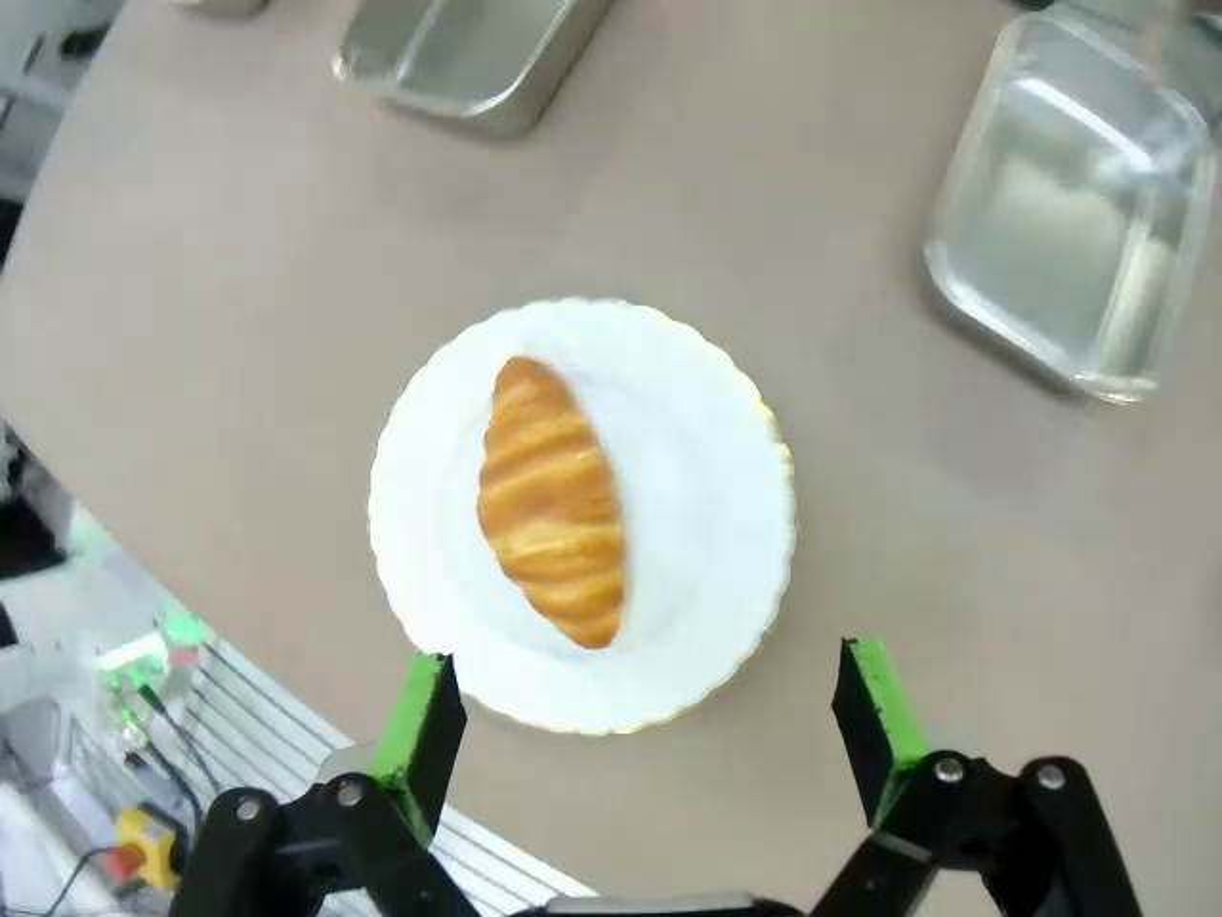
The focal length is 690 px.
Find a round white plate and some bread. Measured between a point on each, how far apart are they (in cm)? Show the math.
Round white plate: pixel (684, 428), depth ≈ 33.3 cm
Bread: pixel (548, 497), depth ≈ 30.7 cm
Gap in the image plane ≈ 7.1 cm
Depth gap = 33.3 - 30.7 = 2.6 cm
Total distance = √(gap in the image plane² + depth gap²) = √(7.1² + 2.6²) = 7.6 cm
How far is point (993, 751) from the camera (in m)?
0.318
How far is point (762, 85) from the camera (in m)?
0.326
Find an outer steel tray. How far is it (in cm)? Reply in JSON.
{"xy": [1066, 237], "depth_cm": 29.7}
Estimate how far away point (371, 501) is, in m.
0.362
